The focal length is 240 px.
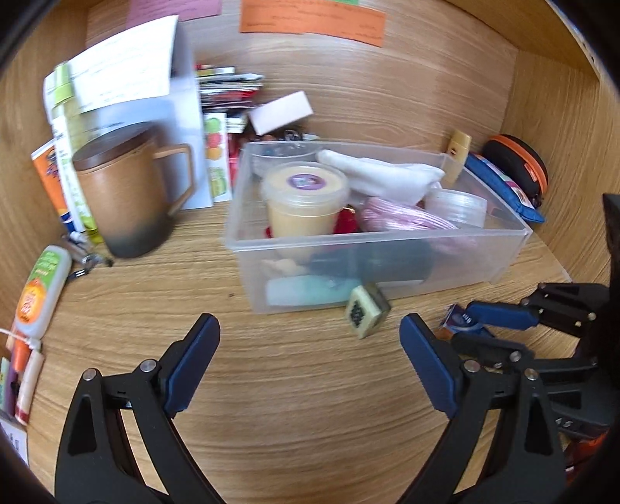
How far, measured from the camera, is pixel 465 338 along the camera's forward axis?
0.122 metres

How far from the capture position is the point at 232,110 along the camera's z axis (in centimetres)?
21.6

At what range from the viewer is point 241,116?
0.730 feet

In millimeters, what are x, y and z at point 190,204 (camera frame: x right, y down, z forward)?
(-140, -55, 253)

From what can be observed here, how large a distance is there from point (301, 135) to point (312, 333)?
241 millimetres

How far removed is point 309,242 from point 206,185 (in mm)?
184

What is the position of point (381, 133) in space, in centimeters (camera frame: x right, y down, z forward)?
(12.0, -19.6, 35.2)

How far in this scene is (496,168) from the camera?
30.8 cm

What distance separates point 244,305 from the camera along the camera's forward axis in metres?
0.173

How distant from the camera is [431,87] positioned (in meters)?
0.297

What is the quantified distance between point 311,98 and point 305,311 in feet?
0.978

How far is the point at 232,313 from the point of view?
167mm

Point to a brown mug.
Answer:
(124, 193)

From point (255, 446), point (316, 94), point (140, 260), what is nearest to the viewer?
point (255, 446)

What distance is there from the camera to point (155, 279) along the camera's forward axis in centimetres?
17.9

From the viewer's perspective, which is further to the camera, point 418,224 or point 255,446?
point 418,224

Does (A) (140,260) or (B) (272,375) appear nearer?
(B) (272,375)

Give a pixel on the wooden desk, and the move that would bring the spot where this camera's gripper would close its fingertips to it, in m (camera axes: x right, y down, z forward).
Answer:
(294,406), offset (-0.009, 0.059, -0.009)

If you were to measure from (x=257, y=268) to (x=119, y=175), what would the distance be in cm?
14.1

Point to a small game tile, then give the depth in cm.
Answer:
(366, 310), 14.3 cm
